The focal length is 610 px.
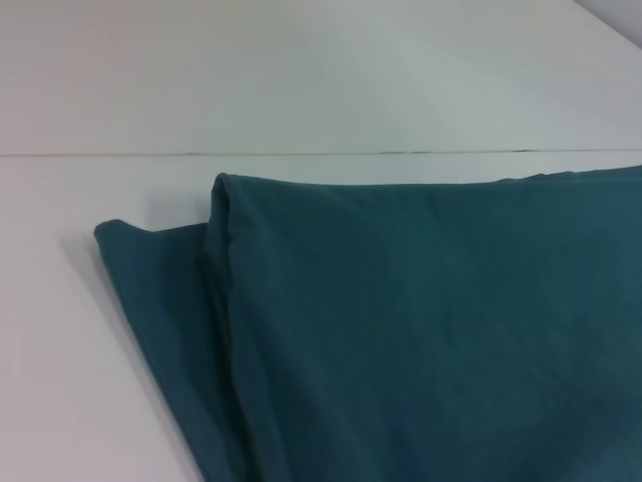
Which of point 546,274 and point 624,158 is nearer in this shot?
point 546,274

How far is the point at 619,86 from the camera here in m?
0.730

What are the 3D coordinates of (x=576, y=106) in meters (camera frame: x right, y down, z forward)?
(0.268, -0.142, 0.632)

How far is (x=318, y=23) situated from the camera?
0.576 m

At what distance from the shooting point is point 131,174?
33.5 cm

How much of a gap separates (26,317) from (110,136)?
13.8 centimetres

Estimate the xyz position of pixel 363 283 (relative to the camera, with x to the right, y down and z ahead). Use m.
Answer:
(0.025, 0.020, 0.316)

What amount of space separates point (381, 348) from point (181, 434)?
0.101 m

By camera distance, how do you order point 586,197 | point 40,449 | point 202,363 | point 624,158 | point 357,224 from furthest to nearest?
point 624,158
point 586,197
point 357,224
point 202,363
point 40,449

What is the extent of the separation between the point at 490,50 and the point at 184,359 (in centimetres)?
55.5

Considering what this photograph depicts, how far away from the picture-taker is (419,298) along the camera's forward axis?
1.069ft

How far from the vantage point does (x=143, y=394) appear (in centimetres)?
24.2

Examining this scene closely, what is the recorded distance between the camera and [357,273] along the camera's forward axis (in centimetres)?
31.9

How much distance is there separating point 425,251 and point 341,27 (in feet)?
1.034

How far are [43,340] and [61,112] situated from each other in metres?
0.163

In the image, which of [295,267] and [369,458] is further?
[295,267]

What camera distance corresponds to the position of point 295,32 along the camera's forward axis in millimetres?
543

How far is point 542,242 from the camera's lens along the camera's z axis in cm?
41.0

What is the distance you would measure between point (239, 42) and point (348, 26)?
147mm

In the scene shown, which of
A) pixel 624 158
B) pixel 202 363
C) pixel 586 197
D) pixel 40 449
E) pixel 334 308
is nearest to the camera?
pixel 40 449

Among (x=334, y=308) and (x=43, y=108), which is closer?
(x=334, y=308)

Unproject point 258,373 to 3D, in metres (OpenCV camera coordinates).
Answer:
(-0.023, 0.052, 0.250)

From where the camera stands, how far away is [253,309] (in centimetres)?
26.7
